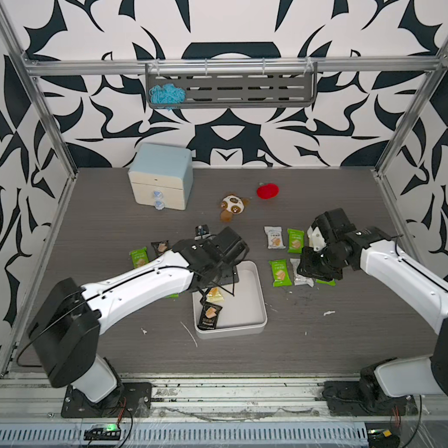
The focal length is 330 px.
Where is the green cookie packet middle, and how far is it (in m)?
(279, 267), 0.955 m
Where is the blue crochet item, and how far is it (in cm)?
(169, 95), 92.5 cm
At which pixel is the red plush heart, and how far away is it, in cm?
(269, 191), 114.0 cm
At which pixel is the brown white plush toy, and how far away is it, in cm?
(232, 204), 108.2 cm
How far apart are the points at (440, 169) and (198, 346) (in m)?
0.855
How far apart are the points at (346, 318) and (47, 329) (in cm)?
73.9
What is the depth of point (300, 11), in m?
0.843
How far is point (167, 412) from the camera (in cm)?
74.3
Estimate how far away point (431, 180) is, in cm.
99.3
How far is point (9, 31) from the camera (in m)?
0.855
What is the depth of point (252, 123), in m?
1.134
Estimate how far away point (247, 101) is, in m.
0.957
